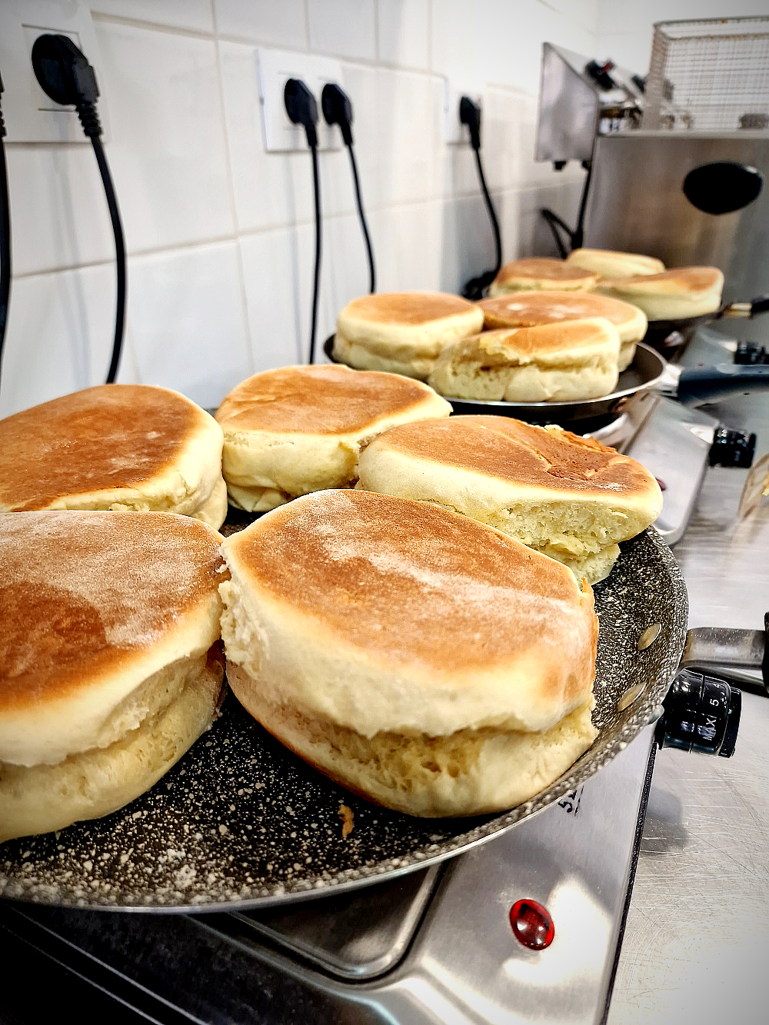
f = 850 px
Measured from the camera, pixel (211, 175) sits behind pixel (380, 607) by 291 millimeters.
Pixel (291, 217) sits deeper in the scene than pixel (757, 856), by 332 millimeters.
The camera sees the electrical wall plate located at (276, 104) at a depth of 698 millimeters.
The camera is separated from the frying pan rim located at (554, 406) by 638 millimeters.
